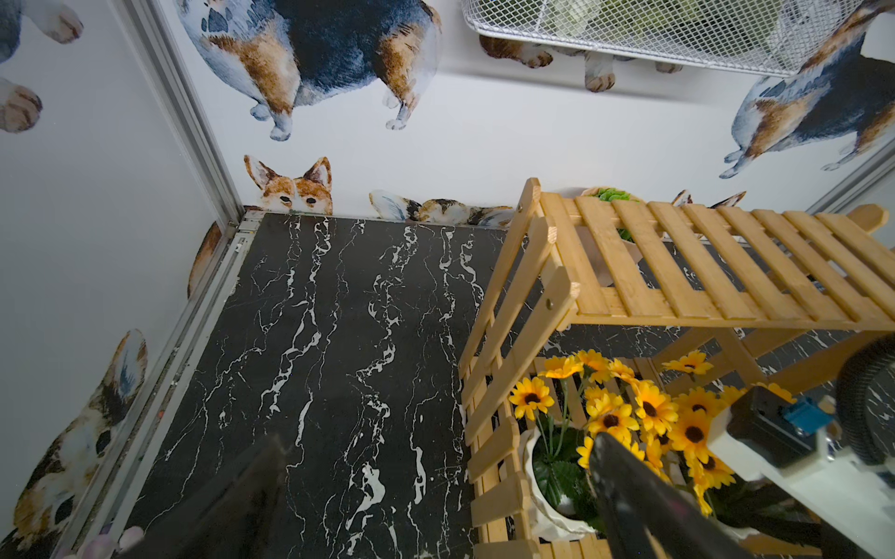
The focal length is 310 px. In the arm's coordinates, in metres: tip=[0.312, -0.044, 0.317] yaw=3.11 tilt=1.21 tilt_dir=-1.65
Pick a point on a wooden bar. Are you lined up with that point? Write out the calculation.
Wooden bar: at (725, 296)
Where the gripper would land if lowered vertically: (396, 537)
Error right in the image ≈ 0.177 m
Error up in the image ≈ 0.090 m
Image right, in the arm's axes = (cos(yaw), sin(yaw)) = (cos(3.11), sin(3.11)) = (-1.000, 0.032)
Image up, in the arm's axes = (-sin(yaw), cos(yaw)) = (-0.032, -1.000)
Move = error right × image right + error up × image up = 0.177 × (-1.000, 0.032) + 0.090 × (-0.032, -1.000) = (-0.180, -0.084) m
Goal = tip + move = (0.312, -0.044) + (-0.180, -0.084) = (0.132, -0.128) m
Length of the move = √((-0.180)² + (-0.084)²) = 0.199 m
Lined up (within 0.02 m)? 0.199 ≥ 0.02, so no
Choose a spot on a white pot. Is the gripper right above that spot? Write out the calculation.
White pot: at (551, 527)
Where the gripper would land if lowered vertically: (396, 537)
Error right in the image ≈ 0.128 m
Error up in the image ≈ 0.002 m
Image right, in the arm's axes = (cos(yaw), sin(yaw)) = (cos(3.11), sin(3.11)) = (-1.000, 0.032)
Image up, in the arm's axes = (-sin(yaw), cos(yaw)) = (-0.032, -1.000)
Move = error right × image right + error up × image up = 0.128 × (-1.000, 0.032) + 0.002 × (-0.032, -1.000) = (-0.128, 0.002) m
Goal = tip + move = (0.312, -0.044) + (-0.128, 0.002) = (0.184, -0.042) m
Length of the move = √((-0.128)² + 0.002²) = 0.128 m
Lined up (within 0.02 m)? 0.128 ≥ 0.02, so no
